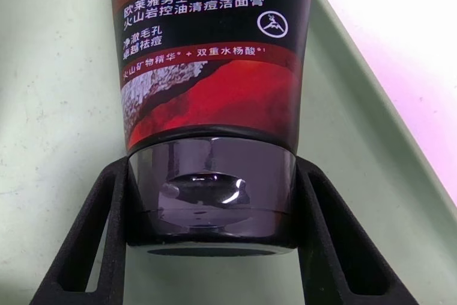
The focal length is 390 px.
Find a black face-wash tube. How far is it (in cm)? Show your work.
Pixel: (211, 25)
Endpoints: (124, 112), (298, 112)
Span in pixels = 298 - 124 = 174 px
Actual span ≈ 5.1 cm
Distance = focal length * actual span / span in pixels = 390 * 5.1 / 174 = 11.4 cm
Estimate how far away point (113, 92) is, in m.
0.143
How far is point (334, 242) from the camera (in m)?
0.104
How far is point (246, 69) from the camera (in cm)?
10.4
